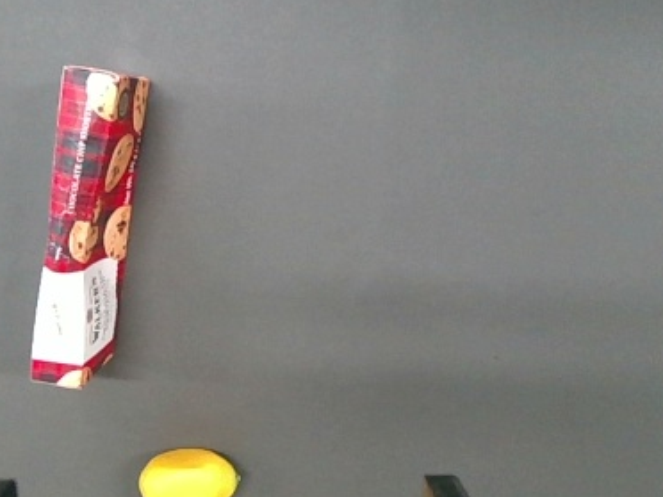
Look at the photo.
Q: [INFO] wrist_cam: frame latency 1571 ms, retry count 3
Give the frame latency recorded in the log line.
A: 1571 ms
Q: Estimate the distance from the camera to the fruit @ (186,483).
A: approx. 55.9cm
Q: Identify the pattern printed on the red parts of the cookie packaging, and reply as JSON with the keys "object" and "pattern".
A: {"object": "cookie box", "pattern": "tartan plaid"}
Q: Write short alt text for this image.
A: A Walker's cookie box and a yellow lemon-shaped object on a grey surface.
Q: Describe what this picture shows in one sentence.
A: A red Walker's chocolate chip shortbread box lies on a plain grey surface, with a yellow lemon-like object partly visible at the bottom edge.
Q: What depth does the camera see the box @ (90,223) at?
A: approx. 48.1cm
